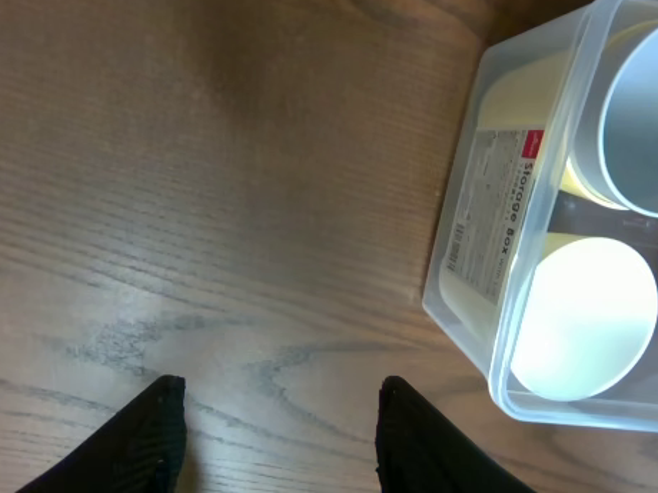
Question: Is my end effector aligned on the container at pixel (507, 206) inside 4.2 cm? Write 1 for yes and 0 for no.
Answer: 0

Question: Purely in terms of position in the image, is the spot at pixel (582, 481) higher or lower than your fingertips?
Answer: lower

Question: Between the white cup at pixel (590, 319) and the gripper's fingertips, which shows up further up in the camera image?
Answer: the white cup at pixel (590, 319)

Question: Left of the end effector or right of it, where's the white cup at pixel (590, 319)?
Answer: right

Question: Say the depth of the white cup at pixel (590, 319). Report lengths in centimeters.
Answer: 20.8

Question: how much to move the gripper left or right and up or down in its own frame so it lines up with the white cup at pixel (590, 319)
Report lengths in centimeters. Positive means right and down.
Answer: (14.3, 5.1)

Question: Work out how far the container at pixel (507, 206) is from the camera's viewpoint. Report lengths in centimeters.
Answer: 20.4

